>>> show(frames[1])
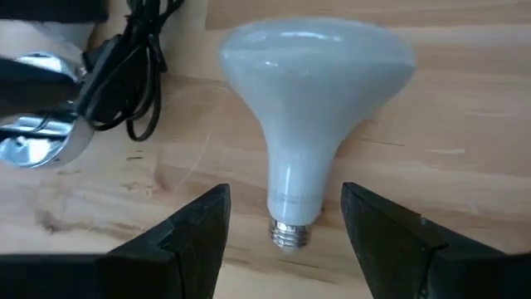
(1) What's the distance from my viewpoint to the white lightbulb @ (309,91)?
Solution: 10.6 centimeters
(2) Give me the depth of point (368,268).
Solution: 9.2 centimeters
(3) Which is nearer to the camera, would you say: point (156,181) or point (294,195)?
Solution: Point (294,195)
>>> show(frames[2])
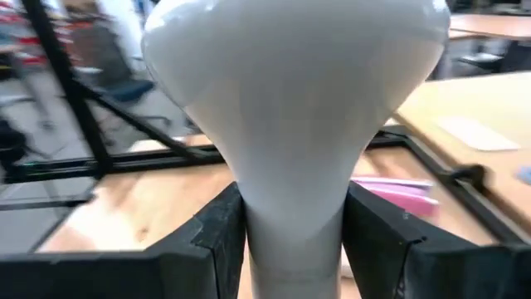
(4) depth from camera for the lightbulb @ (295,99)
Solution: 6.0 centimeters
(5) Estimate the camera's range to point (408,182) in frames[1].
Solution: 16.0 centimeters
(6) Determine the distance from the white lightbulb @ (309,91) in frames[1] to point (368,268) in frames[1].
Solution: 6.7 centimeters
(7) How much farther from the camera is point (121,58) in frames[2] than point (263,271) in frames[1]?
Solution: 273.6 centimeters
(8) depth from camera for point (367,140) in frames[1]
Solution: 16.7 centimeters
